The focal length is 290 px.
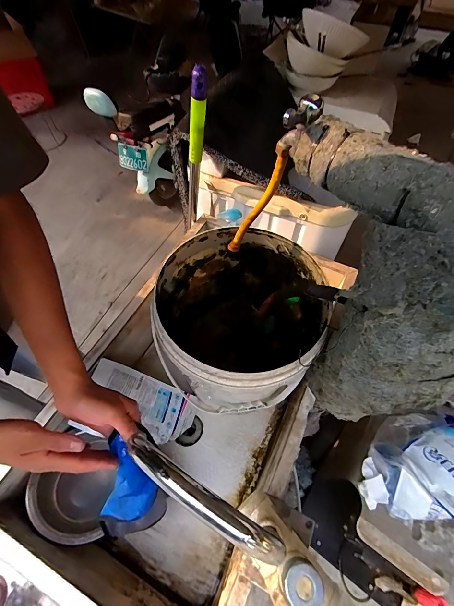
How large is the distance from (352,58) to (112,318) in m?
1.369

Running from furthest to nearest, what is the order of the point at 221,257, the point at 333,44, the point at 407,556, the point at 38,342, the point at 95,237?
the point at 95,237
the point at 333,44
the point at 407,556
the point at 221,257
the point at 38,342

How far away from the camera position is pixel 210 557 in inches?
22.43

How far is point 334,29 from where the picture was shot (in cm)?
77.5

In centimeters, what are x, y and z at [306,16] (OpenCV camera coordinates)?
(20.7, -74.2, 74.8)

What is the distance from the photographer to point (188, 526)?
590 mm

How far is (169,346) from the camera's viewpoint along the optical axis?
44.8 cm

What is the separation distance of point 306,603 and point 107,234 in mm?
1835

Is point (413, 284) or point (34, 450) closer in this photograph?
point (413, 284)

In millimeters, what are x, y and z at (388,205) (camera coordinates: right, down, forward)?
(153, -93, 274)

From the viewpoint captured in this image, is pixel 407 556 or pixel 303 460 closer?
pixel 407 556

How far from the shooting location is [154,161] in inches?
63.81

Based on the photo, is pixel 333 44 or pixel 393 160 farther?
pixel 333 44

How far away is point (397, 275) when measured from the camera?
252 millimetres

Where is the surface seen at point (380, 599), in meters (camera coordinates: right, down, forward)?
(0.435, 0.837, 0.817)

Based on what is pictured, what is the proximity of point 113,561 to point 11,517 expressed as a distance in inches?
8.11

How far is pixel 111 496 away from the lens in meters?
0.487

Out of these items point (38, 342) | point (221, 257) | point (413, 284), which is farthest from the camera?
point (221, 257)

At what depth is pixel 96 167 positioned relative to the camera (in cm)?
211.1

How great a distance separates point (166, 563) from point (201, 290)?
1.819 feet

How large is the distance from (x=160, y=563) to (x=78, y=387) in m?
0.451

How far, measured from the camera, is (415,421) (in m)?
0.789

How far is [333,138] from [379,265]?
0.151 m
